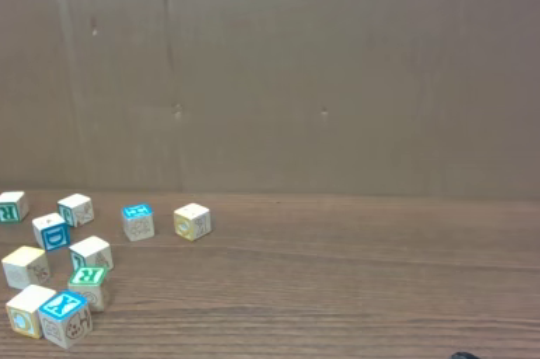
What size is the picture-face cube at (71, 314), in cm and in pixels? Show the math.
True size ~ 4.3 cm
Opposite edges: (45, 334), (88, 302)
Size in pixels = sqrt((88 - 45)**2 + (334 - 302)**2) = 54 px
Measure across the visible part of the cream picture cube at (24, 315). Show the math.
True size ~ 4.1 cm
Opposite edges: (19, 333), (35, 285)
Size in pixels = sqrt((35 - 19)**2 + (333 - 285)**2) = 51 px
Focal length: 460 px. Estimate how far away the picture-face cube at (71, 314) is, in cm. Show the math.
Depth = focal length * true size / size in pixels = 460 * 4.3 / 54 = 36.6 cm
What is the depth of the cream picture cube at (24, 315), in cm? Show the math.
Depth = focal length * true size / size in pixels = 460 * 4.1 / 51 = 37.0 cm
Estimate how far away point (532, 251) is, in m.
0.476
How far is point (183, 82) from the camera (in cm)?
59.0
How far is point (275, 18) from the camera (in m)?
0.540
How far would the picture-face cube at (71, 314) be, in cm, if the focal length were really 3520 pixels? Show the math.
Depth = focal length * true size / size in pixels = 3520 * 4.3 / 54 = 280.3 cm
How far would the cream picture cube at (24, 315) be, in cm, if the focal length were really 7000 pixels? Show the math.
Depth = focal length * true size / size in pixels = 7000 * 4.1 / 51 = 562.7 cm
